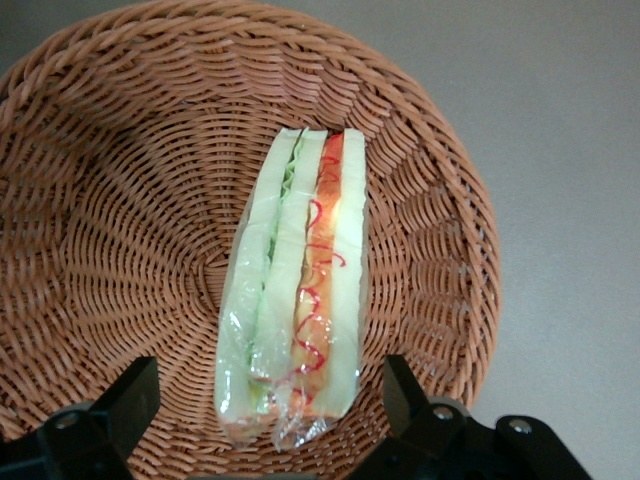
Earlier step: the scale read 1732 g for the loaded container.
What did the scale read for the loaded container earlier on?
1732 g
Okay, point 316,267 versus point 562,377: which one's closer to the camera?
point 316,267
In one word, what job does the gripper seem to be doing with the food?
Placing
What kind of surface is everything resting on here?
Everything rests on a plain, smooth grey surface.
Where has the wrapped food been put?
The wrapped sandwich is inside the round woven basket.
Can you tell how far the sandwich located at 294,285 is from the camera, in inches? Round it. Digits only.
6
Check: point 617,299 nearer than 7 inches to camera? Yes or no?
No.
